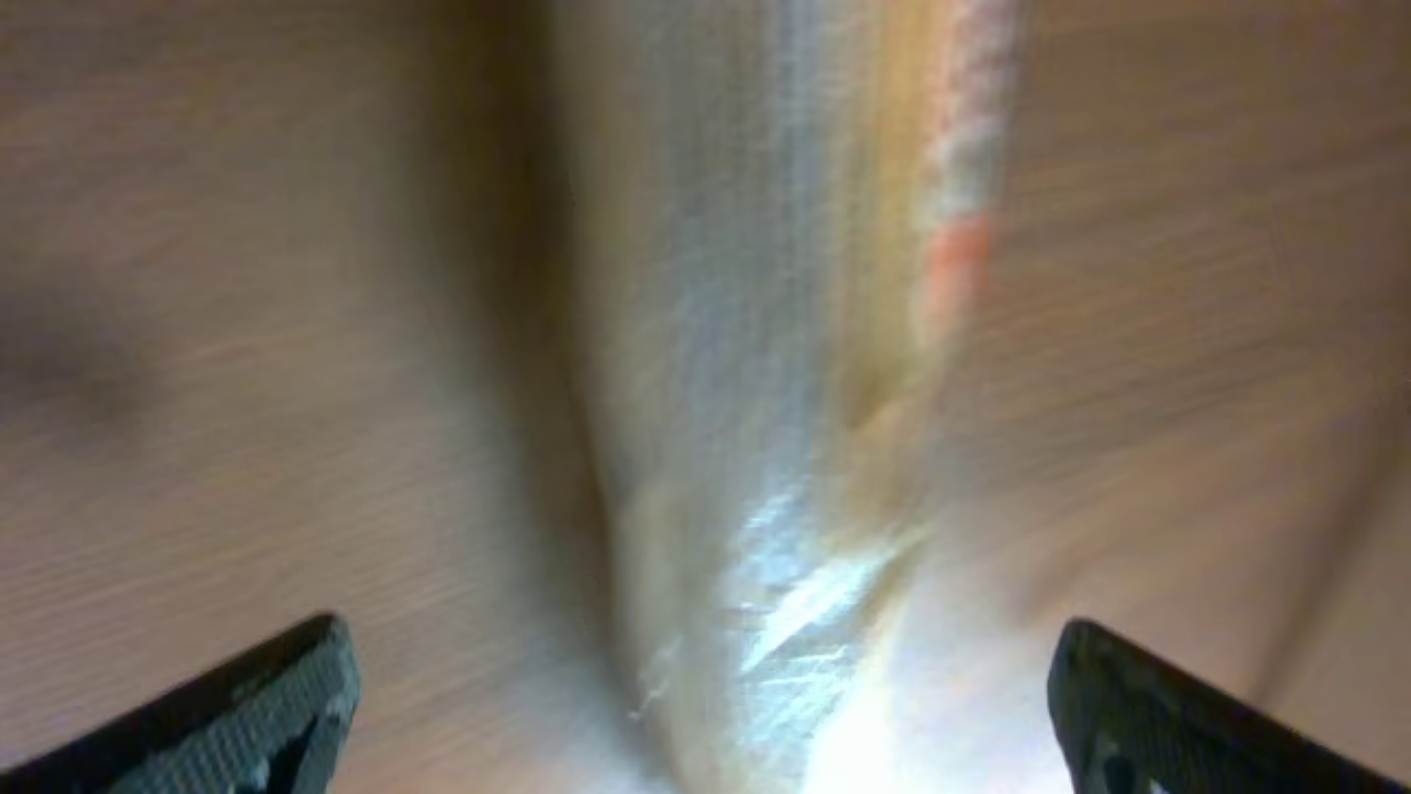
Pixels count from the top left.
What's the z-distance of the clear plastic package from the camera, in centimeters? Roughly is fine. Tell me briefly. I'd estimate 14 cm.
